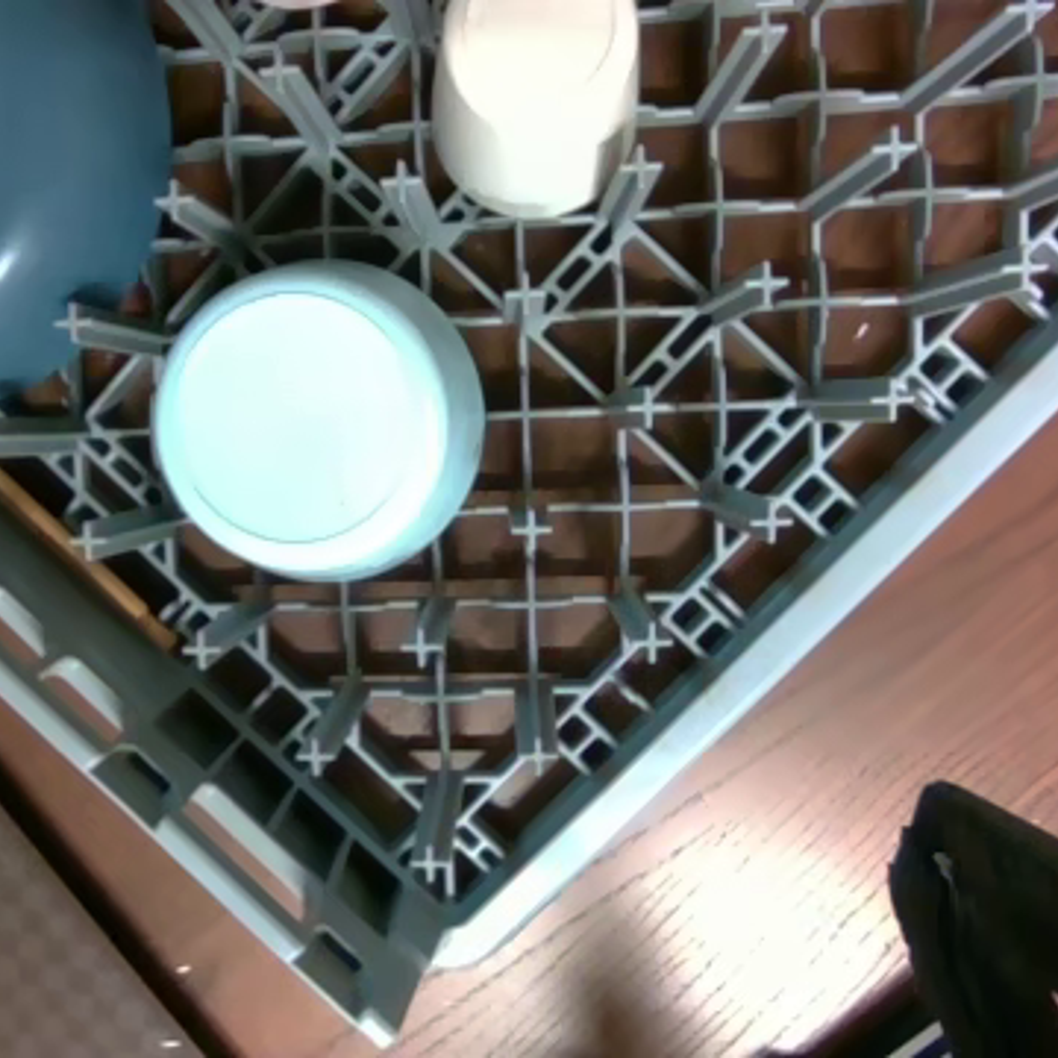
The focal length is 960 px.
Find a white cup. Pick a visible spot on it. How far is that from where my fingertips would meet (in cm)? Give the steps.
Where the fingertips would meet: at (409, 875), depth: about 9.5 cm
White cup: at (533, 83), depth: about 28.2 cm
Forward = object depth - fingertip depth = 28.2 - 9.5 = 18.7 cm
Right of the fingertips: about 3.6 cm
Down from the fingertips: about -16.6 cm
Distance = sqrt(forward^2 + right^2 + down^2) = sqrt(18.7^2 + 3.6^2 + (-16.6)^2) = 25.3 cm
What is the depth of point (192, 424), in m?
0.314
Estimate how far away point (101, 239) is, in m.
0.328
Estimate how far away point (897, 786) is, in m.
0.399
